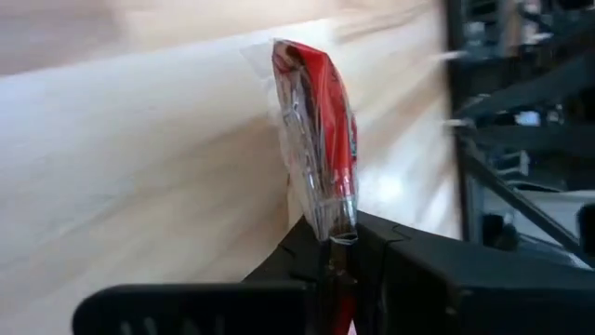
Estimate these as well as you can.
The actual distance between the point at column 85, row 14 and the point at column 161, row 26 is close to 3 cm.
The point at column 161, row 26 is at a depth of 14 cm.
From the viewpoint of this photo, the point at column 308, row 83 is 9 cm away.
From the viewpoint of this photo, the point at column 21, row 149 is 10 cm away.
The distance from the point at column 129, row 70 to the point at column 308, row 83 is 9 cm.
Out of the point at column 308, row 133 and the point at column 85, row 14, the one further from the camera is the point at column 85, row 14.
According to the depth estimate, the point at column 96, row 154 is 12 cm from the camera.
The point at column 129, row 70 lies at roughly 13 cm from the camera.
